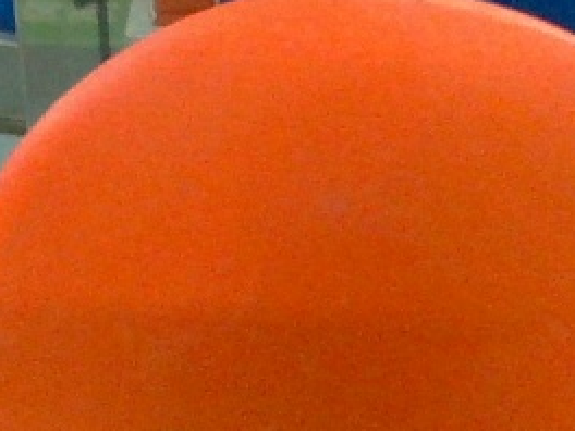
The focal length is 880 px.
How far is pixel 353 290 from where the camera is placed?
6.9cm

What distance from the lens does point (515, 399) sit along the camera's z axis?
0.221 feet

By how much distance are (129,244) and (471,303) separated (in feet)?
0.088

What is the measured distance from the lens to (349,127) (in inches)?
2.87

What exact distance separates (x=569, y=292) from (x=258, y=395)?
0.025 m

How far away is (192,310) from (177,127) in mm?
16

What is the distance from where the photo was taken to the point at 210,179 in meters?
0.071

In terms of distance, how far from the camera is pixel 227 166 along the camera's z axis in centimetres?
7.2

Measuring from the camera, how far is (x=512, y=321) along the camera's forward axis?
0.069m

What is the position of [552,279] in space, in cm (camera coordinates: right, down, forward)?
(2.0, 0.5, 7.0)

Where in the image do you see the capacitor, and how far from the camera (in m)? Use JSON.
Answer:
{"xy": [406, 318], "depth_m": 0.068}

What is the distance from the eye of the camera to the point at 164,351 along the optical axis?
67mm

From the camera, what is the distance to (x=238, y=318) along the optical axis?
0.223 ft

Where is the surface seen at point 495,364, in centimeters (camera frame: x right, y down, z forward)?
(1.5, 1.1, 6.8)

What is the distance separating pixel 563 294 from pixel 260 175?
0.082 feet
